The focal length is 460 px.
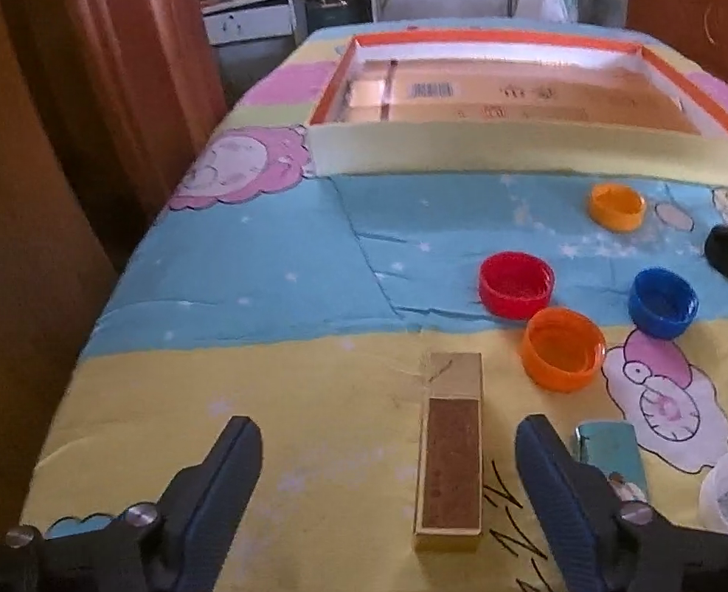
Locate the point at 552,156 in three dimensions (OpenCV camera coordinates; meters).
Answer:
(0.106, -0.079, 0.232)

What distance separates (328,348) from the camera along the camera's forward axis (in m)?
0.169

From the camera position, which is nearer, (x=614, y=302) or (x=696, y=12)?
(x=614, y=302)

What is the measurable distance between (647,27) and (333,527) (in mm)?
1247

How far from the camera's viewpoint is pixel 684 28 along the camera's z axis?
673 mm

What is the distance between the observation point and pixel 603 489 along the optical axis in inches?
2.96

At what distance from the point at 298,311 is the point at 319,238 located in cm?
4.7

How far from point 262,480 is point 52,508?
89 mm

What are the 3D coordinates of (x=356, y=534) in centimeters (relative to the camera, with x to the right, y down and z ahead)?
(-0.3, 6.9, 11.9)

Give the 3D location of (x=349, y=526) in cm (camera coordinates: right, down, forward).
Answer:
(-0.5, 6.7, 12.1)

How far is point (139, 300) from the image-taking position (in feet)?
0.661

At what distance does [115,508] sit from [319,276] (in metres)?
0.127

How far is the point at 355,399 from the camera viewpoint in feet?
0.499

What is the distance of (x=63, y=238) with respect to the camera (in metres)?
0.203

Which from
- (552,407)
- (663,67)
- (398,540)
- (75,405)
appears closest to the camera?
(398,540)

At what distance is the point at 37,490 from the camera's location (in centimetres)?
13.3

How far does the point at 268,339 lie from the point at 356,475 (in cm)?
6.8

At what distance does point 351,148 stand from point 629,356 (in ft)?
0.583

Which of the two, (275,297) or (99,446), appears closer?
(99,446)

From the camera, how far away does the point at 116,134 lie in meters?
0.257

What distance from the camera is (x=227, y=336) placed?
179 millimetres

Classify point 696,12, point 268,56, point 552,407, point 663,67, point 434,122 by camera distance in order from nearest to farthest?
1. point 552,407
2. point 434,122
3. point 663,67
4. point 696,12
5. point 268,56

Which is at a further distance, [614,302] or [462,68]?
[462,68]
